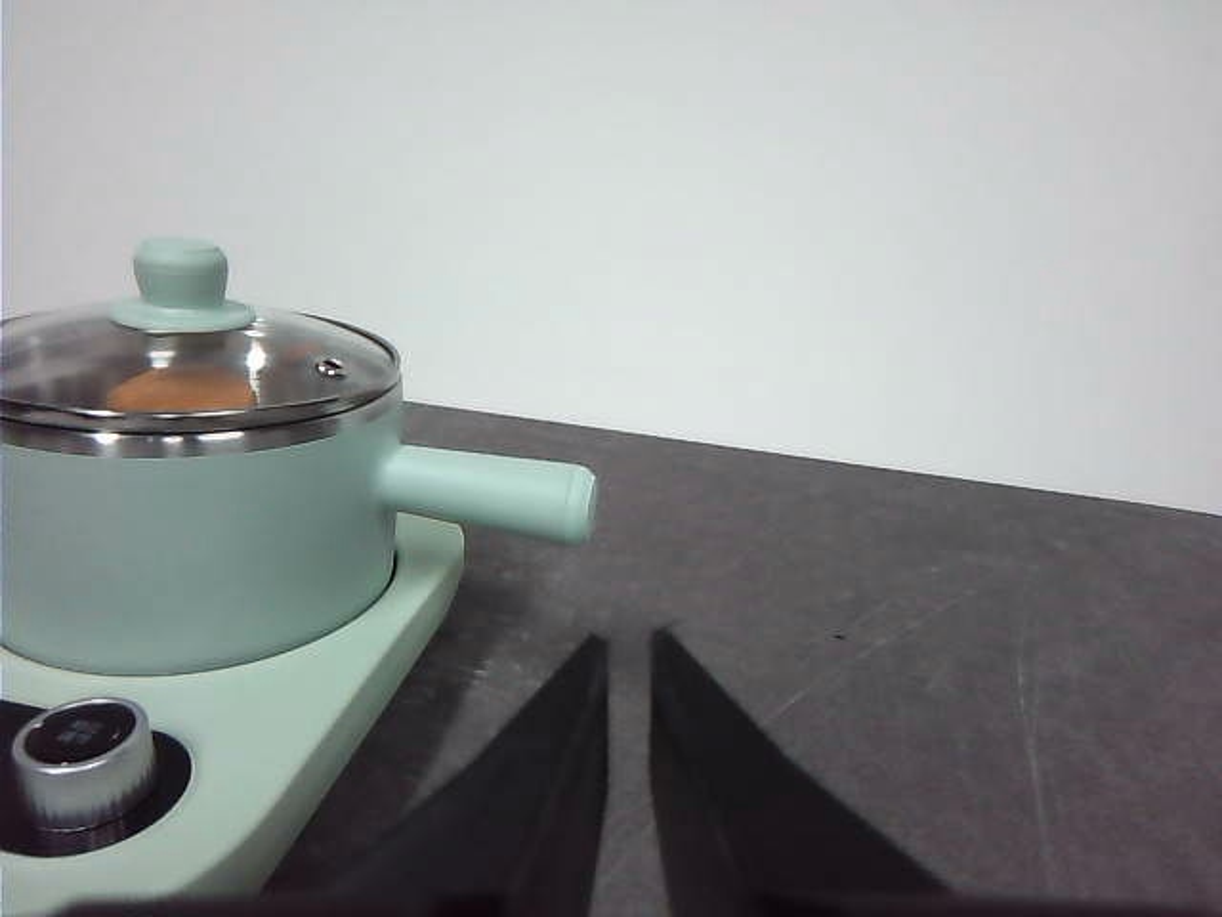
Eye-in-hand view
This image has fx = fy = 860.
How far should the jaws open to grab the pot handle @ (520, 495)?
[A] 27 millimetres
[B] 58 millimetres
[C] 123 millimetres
[A]

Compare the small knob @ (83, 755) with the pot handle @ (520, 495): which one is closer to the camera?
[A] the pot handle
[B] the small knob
[B]

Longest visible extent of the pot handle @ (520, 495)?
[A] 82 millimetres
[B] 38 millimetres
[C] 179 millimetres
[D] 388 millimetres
[A]

